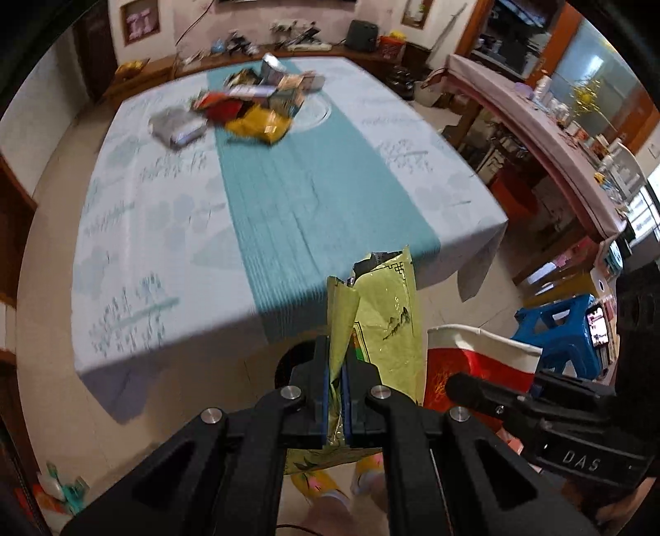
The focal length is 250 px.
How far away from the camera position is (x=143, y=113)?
348 mm

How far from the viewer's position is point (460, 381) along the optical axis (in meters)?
0.127

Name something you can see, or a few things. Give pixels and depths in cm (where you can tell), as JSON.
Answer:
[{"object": "grey packet", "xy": [177, 126], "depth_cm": 30.2}, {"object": "cluttered side table", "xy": [557, 136]}, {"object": "blue stool", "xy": [565, 330]}, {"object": "torn yellow-green foil bag", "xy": [384, 313], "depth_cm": 13.6}, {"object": "teal runner", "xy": [297, 206], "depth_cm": 28.7}]

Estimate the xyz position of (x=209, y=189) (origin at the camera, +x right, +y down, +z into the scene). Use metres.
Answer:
(-0.151, -0.114, 0.281)

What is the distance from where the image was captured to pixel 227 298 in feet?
0.758

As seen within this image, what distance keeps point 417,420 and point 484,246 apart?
449mm

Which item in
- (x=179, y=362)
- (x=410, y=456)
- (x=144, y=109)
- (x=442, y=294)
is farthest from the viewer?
(x=442, y=294)

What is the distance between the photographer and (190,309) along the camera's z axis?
220 mm

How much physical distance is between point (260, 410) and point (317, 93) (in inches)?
21.37

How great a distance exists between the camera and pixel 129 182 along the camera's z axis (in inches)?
10.66

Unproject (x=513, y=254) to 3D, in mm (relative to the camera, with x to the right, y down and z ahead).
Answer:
(1108, -150, 1226)

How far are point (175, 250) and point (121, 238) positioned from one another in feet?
0.301

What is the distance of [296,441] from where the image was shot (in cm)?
6.6

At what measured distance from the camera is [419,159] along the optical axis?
14.33 inches

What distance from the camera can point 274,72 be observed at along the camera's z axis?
14.34 inches

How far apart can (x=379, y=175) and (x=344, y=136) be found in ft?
0.324

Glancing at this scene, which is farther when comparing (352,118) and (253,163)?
(352,118)

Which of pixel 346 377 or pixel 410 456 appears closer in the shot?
pixel 410 456
